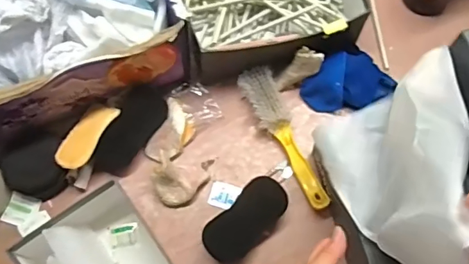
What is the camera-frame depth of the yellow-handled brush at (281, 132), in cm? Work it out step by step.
Edges: (251, 69), (317, 212)
Physical size across the view ≈ 22.6 cm
Size in the image = √((317 - 251)² + (212 - 69)²) = 157 px
Focal length ≈ 490 px
Distance = focal length · physical size / size in the image = 490 · 22.6 / 157 = 70.5 cm
